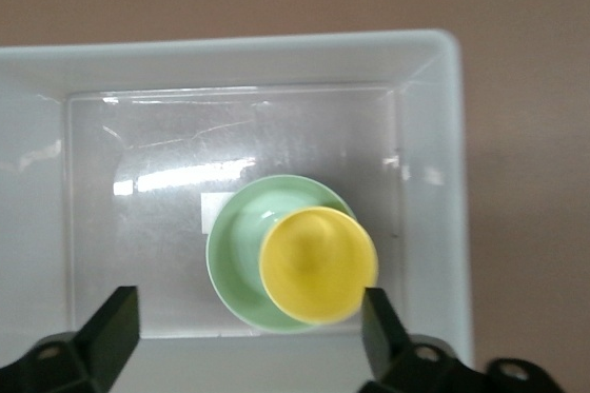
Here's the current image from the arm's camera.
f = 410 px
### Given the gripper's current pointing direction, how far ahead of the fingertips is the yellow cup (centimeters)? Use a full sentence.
Projected onto the approach axis, the distance from the fingertips to the yellow cup comes to 14.5 cm.

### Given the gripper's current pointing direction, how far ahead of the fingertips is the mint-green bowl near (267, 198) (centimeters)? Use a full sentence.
Projected onto the approach axis, the distance from the fingertips to the mint-green bowl comes to 18.4 cm.

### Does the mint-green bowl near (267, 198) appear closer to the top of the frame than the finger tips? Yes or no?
Yes.

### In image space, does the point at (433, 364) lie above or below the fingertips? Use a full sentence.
The point at (433, 364) appears below the fingertips in the picture.

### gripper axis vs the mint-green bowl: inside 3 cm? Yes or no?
yes

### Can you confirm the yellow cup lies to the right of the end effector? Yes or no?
yes

